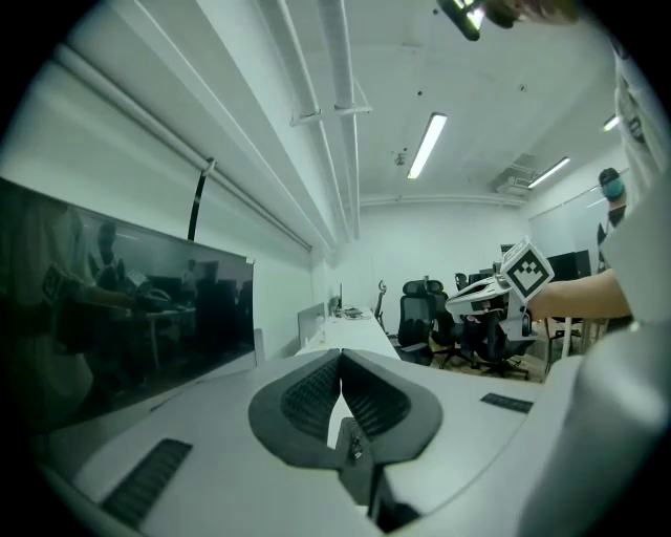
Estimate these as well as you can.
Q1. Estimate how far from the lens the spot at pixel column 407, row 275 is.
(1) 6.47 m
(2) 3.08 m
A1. 2

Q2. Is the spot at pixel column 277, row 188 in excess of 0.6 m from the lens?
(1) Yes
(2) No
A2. 1

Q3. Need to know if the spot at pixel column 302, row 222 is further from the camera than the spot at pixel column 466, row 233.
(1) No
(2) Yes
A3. 1

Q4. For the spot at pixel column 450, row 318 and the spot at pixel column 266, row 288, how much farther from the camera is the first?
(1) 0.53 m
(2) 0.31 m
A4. 1

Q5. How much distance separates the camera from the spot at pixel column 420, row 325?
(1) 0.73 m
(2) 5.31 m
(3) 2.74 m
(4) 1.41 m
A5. 4

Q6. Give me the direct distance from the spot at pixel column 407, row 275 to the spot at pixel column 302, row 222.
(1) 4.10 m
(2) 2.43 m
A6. 2

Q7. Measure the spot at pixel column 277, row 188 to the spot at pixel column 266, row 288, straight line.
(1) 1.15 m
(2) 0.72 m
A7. 2

